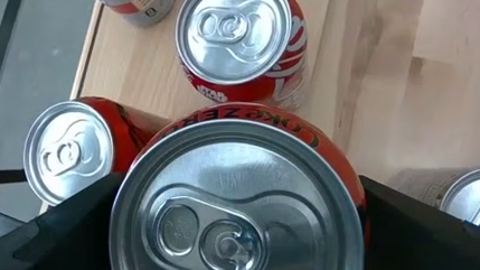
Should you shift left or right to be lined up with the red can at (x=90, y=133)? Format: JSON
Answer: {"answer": "left"}
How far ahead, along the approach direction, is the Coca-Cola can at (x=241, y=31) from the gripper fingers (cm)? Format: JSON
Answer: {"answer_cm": 7.2}
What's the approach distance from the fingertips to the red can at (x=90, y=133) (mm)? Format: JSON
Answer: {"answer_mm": 73}
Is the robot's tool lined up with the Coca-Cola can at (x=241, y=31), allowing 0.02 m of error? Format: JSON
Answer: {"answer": false}
